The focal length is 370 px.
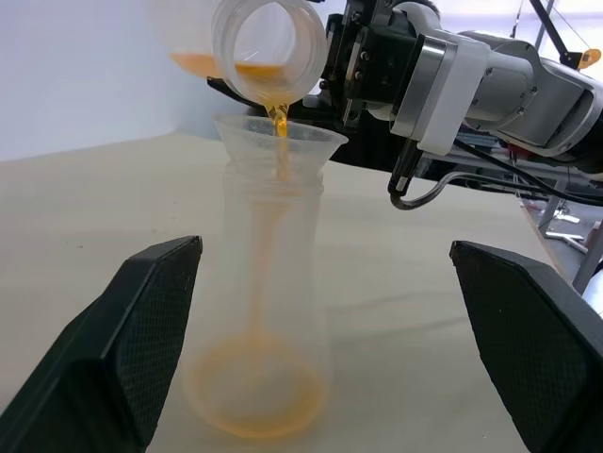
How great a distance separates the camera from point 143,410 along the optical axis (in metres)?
0.066

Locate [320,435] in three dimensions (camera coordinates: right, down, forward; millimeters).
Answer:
(10, 108, 192)

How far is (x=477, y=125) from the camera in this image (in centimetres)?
24.2

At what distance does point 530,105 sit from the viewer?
0.227 meters

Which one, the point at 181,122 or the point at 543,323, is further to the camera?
the point at 181,122

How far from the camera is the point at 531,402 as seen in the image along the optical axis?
0.222 feet

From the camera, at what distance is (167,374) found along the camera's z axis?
0.075 metres

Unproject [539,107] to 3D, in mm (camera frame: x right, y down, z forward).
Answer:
(149, -76, 229)

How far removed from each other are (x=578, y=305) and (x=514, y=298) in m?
0.011

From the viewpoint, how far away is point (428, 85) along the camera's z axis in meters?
0.177

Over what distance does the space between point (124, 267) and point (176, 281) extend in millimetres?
12

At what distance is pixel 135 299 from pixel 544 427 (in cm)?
7.5

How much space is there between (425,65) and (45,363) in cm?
18.2

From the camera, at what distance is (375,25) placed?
184 mm

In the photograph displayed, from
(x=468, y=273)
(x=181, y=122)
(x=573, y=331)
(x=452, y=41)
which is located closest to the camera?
(x=573, y=331)

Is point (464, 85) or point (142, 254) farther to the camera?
point (464, 85)

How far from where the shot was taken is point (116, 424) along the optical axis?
0.203 feet
